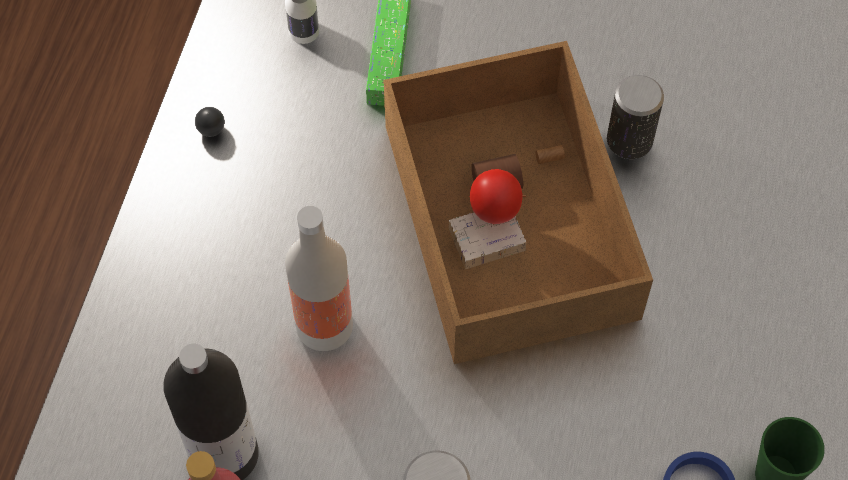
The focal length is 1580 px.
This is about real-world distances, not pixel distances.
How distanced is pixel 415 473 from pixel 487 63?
574 millimetres

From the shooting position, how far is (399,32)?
2.284 meters

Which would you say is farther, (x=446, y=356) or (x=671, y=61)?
(x=671, y=61)

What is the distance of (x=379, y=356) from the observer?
6.850 ft

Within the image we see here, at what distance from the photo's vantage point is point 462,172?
2216 mm

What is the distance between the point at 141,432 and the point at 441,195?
1.714ft

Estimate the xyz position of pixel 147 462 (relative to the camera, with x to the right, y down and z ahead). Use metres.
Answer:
(-0.353, 0.284, 2.019)

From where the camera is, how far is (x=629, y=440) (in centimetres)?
203.3

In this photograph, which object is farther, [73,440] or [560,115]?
[560,115]

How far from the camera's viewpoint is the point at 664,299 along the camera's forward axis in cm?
212.6

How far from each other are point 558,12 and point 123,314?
77.9cm

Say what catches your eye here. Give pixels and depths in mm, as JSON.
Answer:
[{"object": "can", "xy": [634, 116], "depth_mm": 2127}, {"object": "cup", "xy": [789, 450], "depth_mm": 1997}]

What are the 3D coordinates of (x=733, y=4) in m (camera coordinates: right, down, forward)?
(0.461, -0.351, 2.354)

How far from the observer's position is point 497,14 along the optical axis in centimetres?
234.6

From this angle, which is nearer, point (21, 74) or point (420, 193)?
point (420, 193)

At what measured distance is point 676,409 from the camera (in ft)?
6.734

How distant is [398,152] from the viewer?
2167 mm

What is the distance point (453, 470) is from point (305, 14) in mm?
704
